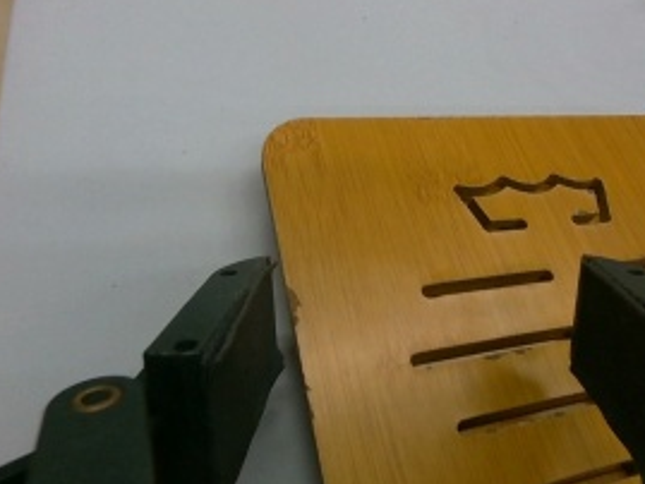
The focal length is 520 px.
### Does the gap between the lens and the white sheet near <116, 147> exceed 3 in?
yes

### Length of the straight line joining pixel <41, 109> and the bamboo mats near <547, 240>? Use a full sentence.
The direct distance between pixel <41, 109> and the bamboo mats near <547, 240> works out to 5.4 in.

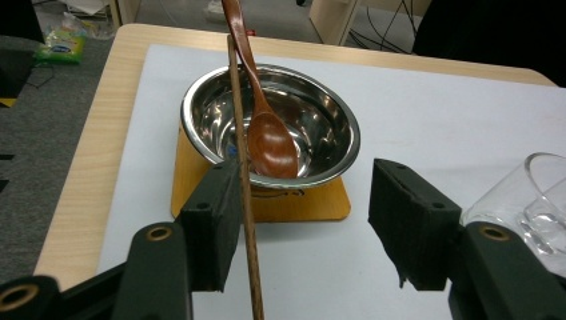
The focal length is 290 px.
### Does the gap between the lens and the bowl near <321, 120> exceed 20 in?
no

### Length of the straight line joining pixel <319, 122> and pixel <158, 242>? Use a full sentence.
The direct distance between pixel <319, 122> and pixel <158, 242> works out to 8.3 in.

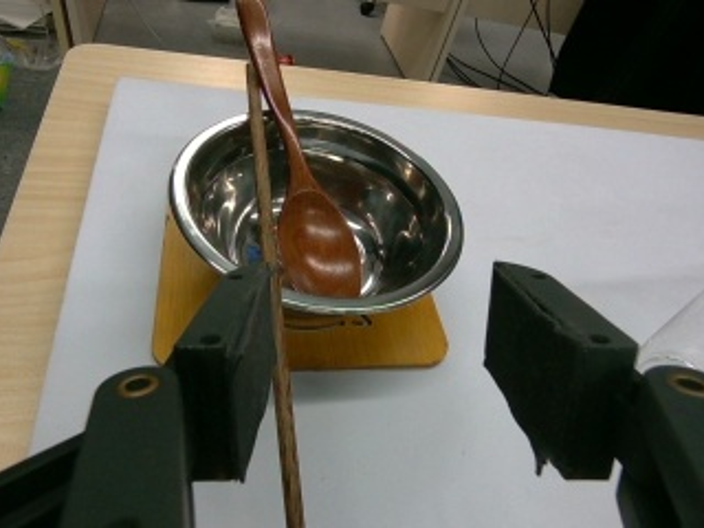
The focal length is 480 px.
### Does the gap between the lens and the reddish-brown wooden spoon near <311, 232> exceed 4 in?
yes

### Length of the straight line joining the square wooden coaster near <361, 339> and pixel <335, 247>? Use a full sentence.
The direct distance between the square wooden coaster near <361, 339> and pixel <335, 247> works out to 1.9 in.

